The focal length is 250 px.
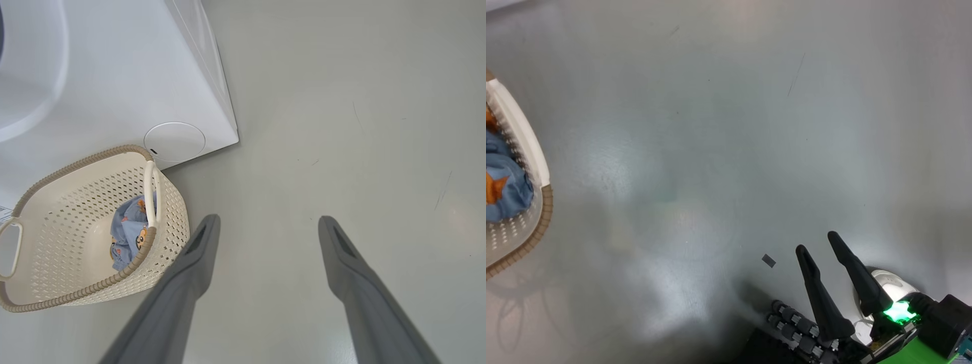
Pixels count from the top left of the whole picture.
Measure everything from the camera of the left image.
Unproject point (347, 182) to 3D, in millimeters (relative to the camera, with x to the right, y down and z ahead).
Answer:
(175, 1, 412)

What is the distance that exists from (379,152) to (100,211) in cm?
54.5

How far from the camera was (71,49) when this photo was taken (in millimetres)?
292

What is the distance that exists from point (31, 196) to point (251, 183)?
381 millimetres

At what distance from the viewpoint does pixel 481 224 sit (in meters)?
0.326

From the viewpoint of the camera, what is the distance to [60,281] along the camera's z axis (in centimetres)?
44.8

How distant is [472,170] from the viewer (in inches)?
14.08

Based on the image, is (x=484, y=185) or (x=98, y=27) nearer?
(x=98, y=27)

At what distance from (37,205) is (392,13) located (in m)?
0.824

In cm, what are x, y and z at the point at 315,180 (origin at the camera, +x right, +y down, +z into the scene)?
(12.6, -0.3, 43.2)

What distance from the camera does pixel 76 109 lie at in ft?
1.188

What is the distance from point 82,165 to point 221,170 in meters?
0.239

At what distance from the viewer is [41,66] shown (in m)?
0.317

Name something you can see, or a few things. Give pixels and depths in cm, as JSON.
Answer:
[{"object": "round cover", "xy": [174, 141], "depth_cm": 45.9}]

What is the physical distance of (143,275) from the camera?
0.341 m

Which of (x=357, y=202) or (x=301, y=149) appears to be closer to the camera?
(x=357, y=202)

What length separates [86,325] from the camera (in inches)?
18.02

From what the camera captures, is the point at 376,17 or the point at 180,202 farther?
the point at 376,17
